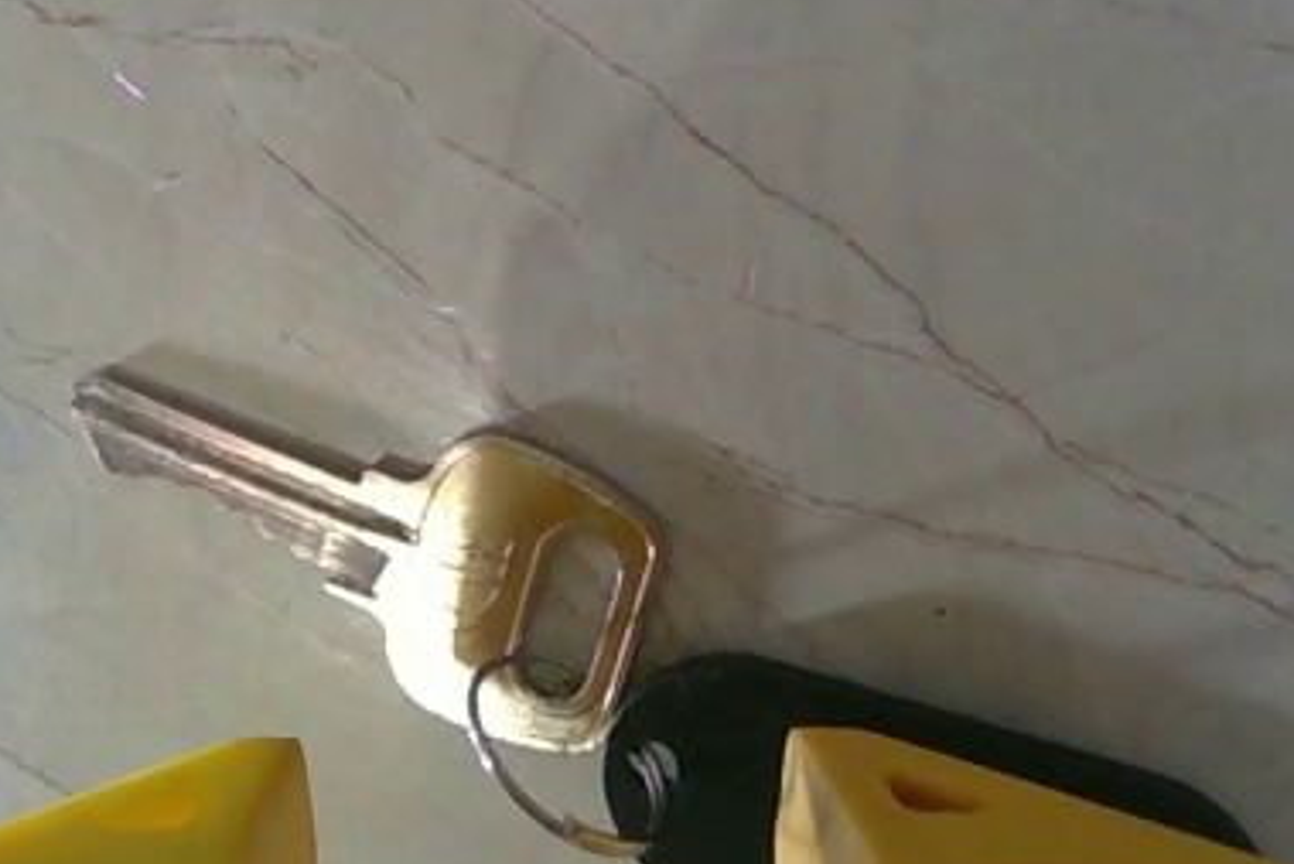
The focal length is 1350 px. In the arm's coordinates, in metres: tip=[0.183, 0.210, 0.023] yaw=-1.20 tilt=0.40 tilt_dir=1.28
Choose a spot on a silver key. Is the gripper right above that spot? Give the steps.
Silver key: pixel (442, 548)
Going straight down, the gripper lands at: (598, 709)
Gap right in the image ≈ -0.013 m
Gap up in the image ≈ 0.013 m
Image right, in the arm's axes = (cos(yaw), sin(yaw)) = (cos(-1.20), sin(-1.20)) = (0.362, -0.932)
Image up, in the arm's axes = (-sin(yaw), cos(yaw)) = (0.932, 0.362)
Move = gap right × image right + gap up × image up = -0.013 × (0.362, -0.932) + 0.013 × (0.932, 0.362) = (0.007, 0.017) m
New position = tip + move = (0.183, 0.210) + (0.007, 0.017) = (0.190, 0.227) m
Distance to move = √(0.007² + 0.017²) = 0.018 m
Lined up (within 0.02 m)? 0.018 < 0.02, so yes
